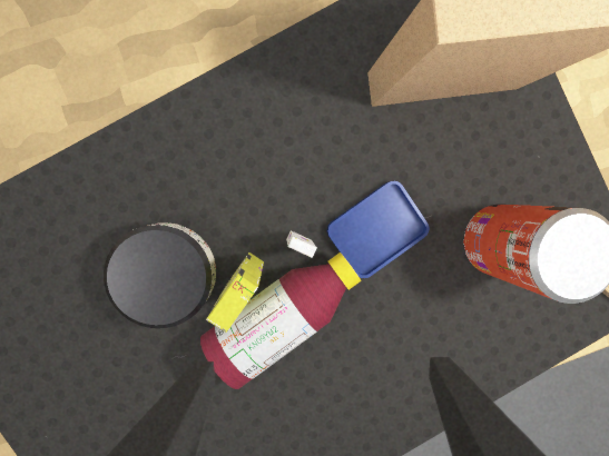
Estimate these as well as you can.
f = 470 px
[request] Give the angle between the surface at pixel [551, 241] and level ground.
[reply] 0 degrees
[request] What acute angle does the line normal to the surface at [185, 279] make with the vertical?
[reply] 0 degrees
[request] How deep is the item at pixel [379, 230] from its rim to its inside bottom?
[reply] 0.8 centimeters
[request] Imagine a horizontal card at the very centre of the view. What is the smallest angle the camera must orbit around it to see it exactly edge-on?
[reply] 85 degrees
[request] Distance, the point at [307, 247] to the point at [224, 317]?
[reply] 8.8 centimeters
